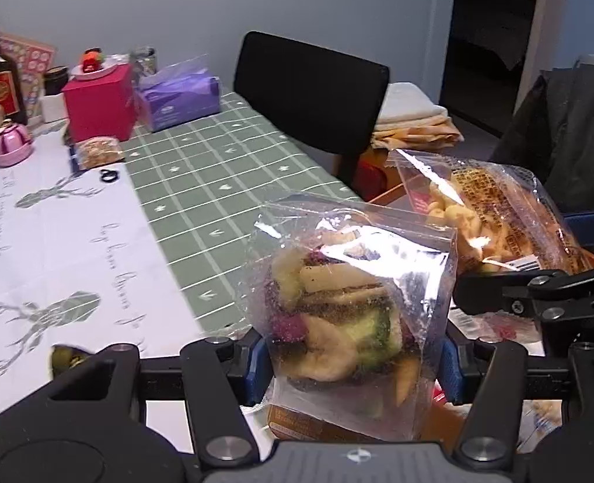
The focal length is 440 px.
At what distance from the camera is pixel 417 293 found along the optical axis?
113 millimetres

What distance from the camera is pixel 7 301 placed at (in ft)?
1.458

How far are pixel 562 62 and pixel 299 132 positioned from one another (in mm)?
1969

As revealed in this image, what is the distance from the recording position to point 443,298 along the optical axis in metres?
0.115

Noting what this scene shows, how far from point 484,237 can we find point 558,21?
2368 millimetres

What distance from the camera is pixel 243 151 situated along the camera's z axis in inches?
28.08

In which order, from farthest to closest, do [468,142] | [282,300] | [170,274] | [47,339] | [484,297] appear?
1. [468,142]
2. [170,274]
3. [47,339]
4. [484,297]
5. [282,300]

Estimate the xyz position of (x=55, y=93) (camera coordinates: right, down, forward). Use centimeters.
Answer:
(-56.1, -32.2, 84.1)

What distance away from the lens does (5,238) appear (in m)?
0.538

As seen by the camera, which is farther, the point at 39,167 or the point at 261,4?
the point at 261,4

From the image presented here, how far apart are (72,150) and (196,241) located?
35.1cm

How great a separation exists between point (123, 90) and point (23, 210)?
28.5 centimetres

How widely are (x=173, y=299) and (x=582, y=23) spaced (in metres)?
2.577

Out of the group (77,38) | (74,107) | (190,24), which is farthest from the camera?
(190,24)

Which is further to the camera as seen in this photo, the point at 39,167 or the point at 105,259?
the point at 39,167

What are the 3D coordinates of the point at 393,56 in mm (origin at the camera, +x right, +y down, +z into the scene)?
(314, -624, 1347)

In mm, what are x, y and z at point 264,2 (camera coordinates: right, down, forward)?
(-104, -631, 1033)

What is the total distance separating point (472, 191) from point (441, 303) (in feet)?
0.280

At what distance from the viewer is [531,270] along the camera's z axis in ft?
0.468

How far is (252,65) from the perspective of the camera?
36.11 inches

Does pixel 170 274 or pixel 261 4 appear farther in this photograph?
pixel 261 4

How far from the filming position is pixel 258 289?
12.6 cm

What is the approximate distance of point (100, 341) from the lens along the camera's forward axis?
40.9 cm
